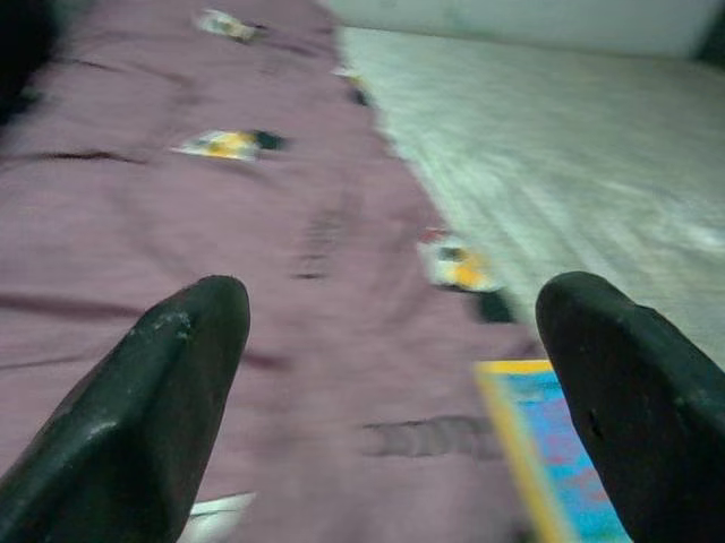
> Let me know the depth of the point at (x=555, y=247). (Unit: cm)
Somewhere near 53.0cm.
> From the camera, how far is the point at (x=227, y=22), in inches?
Maybe 35.0in.
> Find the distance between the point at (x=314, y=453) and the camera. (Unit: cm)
Approximately 20.9cm.
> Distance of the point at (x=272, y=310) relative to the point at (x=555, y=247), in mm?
About 342mm.
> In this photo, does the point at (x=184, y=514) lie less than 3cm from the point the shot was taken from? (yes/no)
no
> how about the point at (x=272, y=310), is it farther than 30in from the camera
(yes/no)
no
